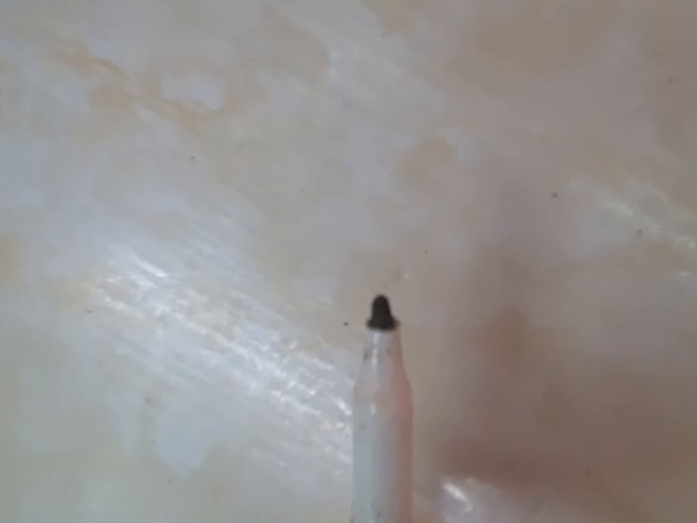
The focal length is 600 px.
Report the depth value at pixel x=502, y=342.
10.4 centimetres
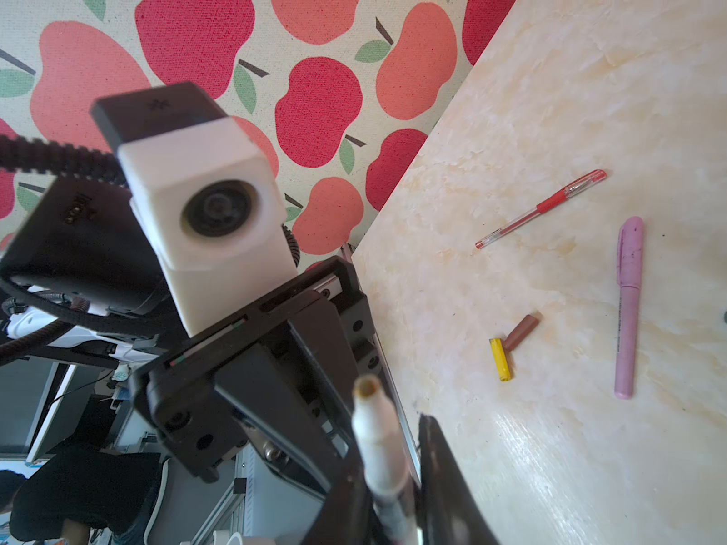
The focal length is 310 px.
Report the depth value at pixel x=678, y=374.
19.3 centimetres
